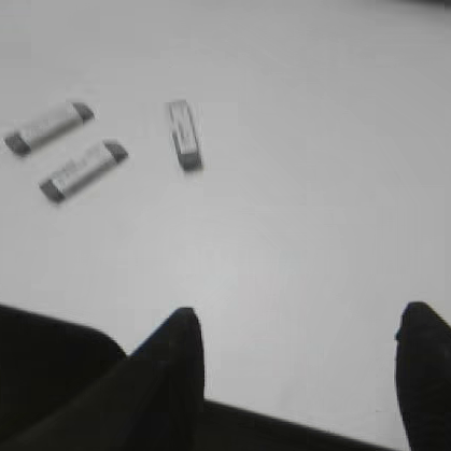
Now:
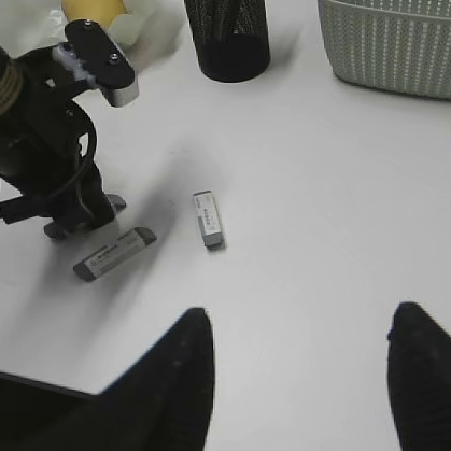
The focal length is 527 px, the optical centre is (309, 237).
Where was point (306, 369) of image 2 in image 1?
[286, 299]
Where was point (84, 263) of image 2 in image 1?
[51, 180]
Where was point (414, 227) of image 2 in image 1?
[405, 151]
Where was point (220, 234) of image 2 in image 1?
[196, 153]
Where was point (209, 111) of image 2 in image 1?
[183, 7]
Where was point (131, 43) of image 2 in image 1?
out of view
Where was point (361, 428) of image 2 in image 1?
[340, 359]
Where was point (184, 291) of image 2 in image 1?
[160, 217]
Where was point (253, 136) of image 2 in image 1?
[233, 39]
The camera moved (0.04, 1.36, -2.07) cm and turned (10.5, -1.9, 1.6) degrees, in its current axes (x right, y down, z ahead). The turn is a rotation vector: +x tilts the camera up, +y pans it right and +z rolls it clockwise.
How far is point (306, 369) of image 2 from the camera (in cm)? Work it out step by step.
Match in image 1: (286, 299)
Lens distortion: small
With the camera's turn undone = (286, 299) rotated by (-10.5, 1.9, -1.6) degrees = (306, 401)
Parallax in y = 401 - 369 = 32 px
Pixels from centre = 401 - 237 = 164 px
Depth = (focal length × move down - pixels from centre × move ahead) / parallax = (527 × 1.36 - 164 × (-2.07)) / 32 = (716.72 - (-339.48)) / 32 = 1056.2 / 32 = 33.0 cm
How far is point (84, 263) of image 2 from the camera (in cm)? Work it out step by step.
Match in image 1: (51, 180)
Lens distortion: small
With the camera's turn undone = (51, 180) rotated by (-10.5, 1.9, -1.6) degrees = (73, 284)
Parallax in y = 284 - 263 = 21 px
Pixels from centre = 284 - 237 = 47 px
Depth = (focal length × move down - pixels from centre × move ahead) / parallax = (527 × 1.36 - 47 × (-2.07)) / 21 = (716.72 - (-97.29)) / 21 = 814.01 / 21 = 38.8 cm
